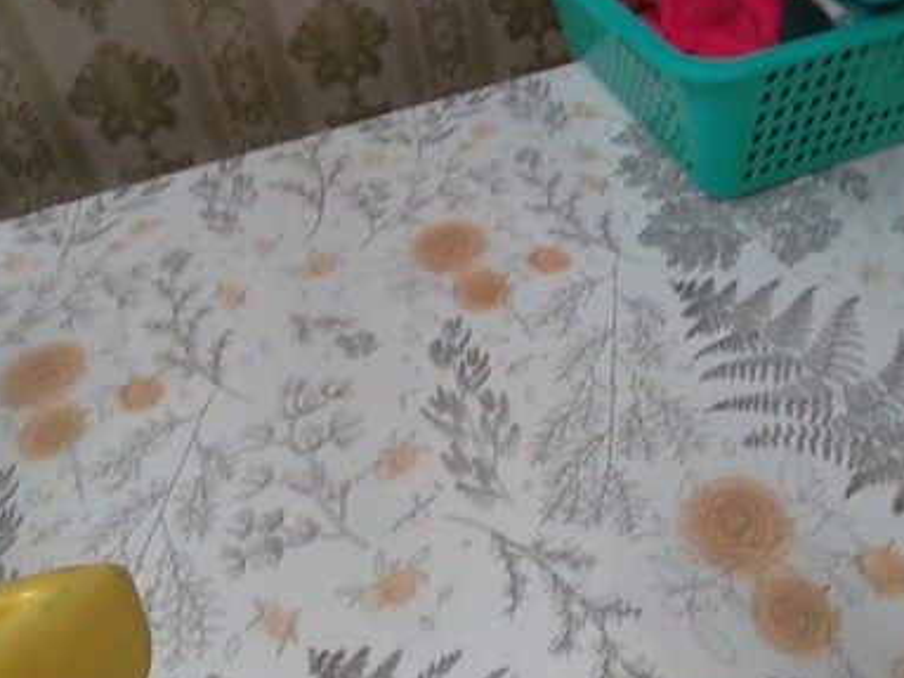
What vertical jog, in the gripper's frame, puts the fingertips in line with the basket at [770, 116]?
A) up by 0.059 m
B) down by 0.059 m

B

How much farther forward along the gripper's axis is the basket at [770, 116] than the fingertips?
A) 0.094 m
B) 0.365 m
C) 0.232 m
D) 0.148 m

B

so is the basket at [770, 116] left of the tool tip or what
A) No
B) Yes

A

